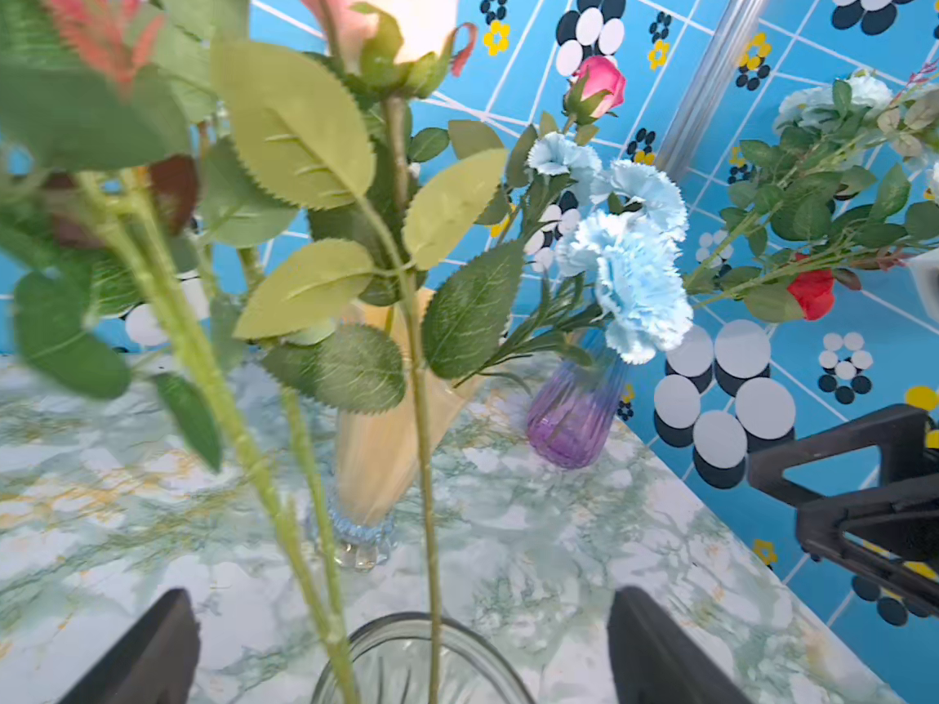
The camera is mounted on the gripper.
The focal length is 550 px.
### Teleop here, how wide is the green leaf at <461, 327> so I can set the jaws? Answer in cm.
2.8 cm

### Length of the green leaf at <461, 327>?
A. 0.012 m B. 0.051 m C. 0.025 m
B

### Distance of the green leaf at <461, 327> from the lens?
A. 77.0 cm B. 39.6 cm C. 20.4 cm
C

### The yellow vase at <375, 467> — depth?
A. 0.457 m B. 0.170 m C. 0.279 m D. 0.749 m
A

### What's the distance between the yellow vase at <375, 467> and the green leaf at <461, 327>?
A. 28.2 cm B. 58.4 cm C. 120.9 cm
A

